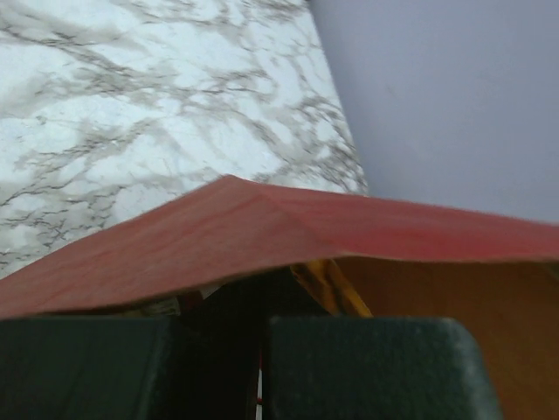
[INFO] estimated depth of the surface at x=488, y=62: 19 inches
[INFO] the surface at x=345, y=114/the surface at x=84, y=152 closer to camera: the surface at x=84, y=152
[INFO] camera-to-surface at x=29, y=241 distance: 10 inches
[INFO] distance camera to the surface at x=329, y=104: 23 inches
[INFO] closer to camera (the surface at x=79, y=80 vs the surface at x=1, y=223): the surface at x=1, y=223
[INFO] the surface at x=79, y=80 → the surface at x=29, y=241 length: 6 inches
